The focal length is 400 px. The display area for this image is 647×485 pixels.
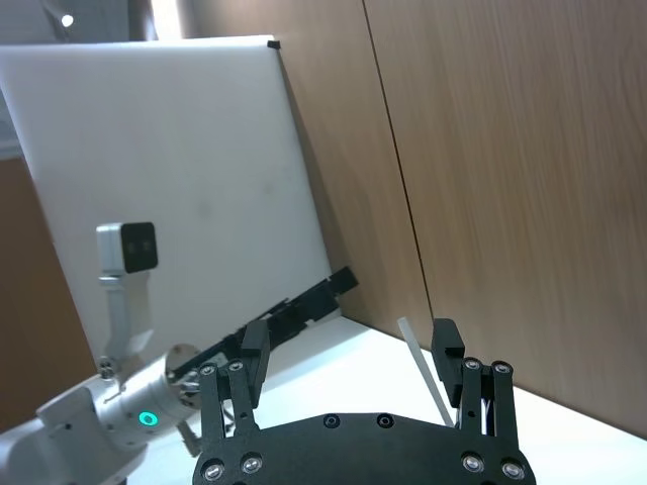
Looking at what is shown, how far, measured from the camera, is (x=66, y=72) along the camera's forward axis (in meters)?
0.735

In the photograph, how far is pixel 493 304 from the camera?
0.544 metres

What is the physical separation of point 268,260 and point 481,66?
614 millimetres

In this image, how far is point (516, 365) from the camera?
0.539 metres

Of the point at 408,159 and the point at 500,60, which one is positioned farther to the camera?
the point at 408,159

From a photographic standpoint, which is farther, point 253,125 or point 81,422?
point 253,125

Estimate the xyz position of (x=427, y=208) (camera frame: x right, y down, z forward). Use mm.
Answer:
(157, -53, 613)

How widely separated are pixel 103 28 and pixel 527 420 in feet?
9.398

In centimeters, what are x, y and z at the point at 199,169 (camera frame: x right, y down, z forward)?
(-26.8, -15.7, 84.5)

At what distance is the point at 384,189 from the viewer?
696mm

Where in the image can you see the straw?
(428, 377)

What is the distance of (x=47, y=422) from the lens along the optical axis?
1.066ft

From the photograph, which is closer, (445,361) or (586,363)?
(445,361)

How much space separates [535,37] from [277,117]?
0.618m

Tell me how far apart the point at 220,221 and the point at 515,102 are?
0.628m

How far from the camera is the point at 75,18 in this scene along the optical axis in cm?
228.0

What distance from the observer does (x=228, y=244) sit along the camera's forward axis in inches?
34.66

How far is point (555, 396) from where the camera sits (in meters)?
0.493
